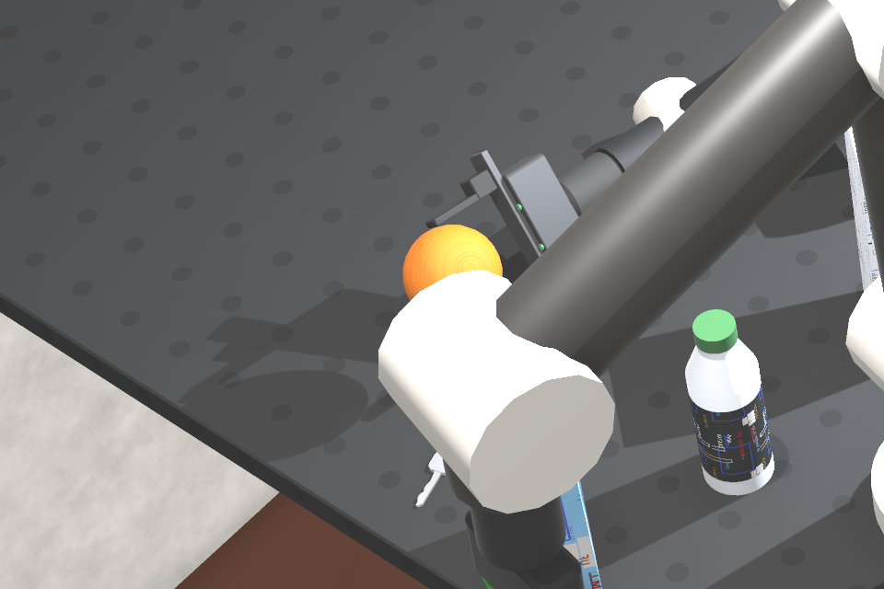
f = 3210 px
The segment joining point (354, 467) and the bottle at (727, 407) has a length of 0.31 m.
The camera depth at the bottle at (727, 407) is 2.24 m.
Between point (621, 428) and point (598, 523), the distance is 0.09 m.
As the crow flies, point (577, 166) to point (699, 6) is 0.32 m.
Point (354, 467) lies at roughly 2.39 m from the camera.
Measured from the camera, point (629, 271) is 1.88 m away.
Relative to point (598, 523), point (699, 6) is further back by 0.36 m.
